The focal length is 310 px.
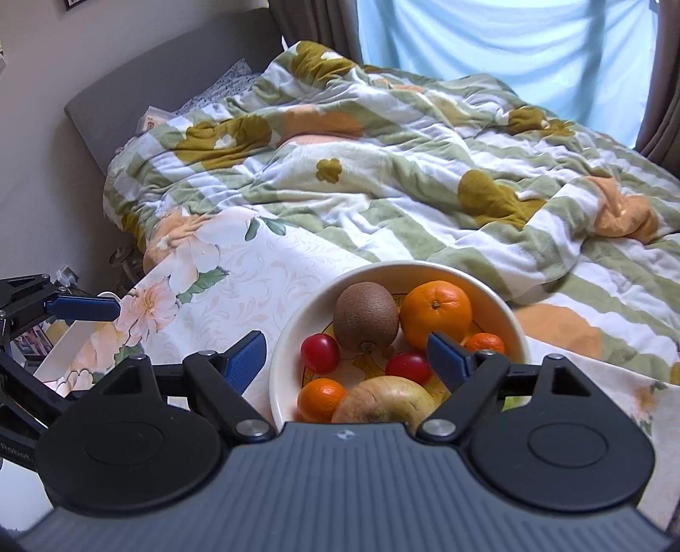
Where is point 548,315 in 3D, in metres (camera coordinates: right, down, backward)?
(0.304, 0.081, -0.396)

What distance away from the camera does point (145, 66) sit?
2.863 feet

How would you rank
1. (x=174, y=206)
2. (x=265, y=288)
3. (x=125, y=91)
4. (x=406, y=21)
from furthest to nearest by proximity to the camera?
(x=406, y=21) → (x=125, y=91) → (x=174, y=206) → (x=265, y=288)

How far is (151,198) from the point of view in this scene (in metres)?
0.822

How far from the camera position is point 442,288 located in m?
0.233

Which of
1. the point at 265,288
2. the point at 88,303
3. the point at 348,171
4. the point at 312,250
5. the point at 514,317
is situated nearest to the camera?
the point at 88,303

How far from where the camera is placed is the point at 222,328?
0.296 meters

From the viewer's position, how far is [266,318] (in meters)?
0.298

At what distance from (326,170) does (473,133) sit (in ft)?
1.442

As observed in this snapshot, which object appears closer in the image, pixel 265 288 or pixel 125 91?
pixel 265 288

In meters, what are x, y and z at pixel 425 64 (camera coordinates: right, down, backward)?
(0.367, -0.891, -1.204)

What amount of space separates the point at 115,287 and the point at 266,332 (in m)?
1.233

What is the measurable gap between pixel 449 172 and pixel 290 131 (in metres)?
0.480

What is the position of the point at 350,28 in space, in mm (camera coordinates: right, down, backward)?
(28, -1022, -1119)

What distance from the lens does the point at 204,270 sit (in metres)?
0.352

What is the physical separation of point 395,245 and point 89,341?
0.502 m

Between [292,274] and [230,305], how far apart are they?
73mm

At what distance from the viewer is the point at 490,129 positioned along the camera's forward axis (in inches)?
31.47

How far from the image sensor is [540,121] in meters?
0.764

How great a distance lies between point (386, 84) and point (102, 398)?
3.235 feet

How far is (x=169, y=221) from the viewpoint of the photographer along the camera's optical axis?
0.744 meters

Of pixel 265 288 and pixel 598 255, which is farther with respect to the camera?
pixel 598 255

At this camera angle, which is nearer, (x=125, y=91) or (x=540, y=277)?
(x=540, y=277)
